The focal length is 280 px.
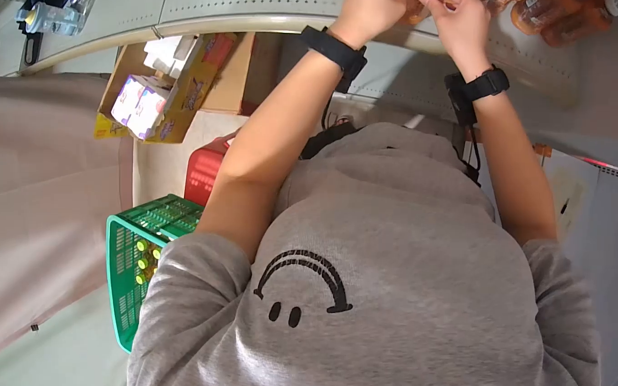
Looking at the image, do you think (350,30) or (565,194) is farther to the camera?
(565,194)

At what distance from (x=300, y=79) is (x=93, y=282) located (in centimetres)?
148.0

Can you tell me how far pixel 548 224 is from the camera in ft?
0.726

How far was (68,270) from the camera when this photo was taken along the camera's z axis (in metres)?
1.018

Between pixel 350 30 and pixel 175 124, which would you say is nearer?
pixel 350 30

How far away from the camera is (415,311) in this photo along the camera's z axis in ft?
0.458

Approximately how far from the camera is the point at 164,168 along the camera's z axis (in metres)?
1.484

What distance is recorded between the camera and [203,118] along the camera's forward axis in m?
1.341

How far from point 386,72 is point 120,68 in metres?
0.919

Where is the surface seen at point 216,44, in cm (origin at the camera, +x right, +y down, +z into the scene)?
(-25.9, -42.0, 67.5)

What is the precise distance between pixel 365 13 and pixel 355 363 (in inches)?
11.72

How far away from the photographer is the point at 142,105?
630 mm

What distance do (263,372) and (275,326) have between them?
0.088 ft

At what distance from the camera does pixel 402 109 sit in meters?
1.096

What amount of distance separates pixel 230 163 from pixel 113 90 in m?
0.725

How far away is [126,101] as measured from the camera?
2.101 feet

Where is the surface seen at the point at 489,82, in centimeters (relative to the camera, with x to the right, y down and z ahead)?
(19.2, -12.0, 23.6)

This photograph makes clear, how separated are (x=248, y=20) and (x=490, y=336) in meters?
0.580

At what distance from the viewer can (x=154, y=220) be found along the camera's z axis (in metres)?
0.727

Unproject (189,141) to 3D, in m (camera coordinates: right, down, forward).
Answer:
(-0.666, -0.293, 1.451)
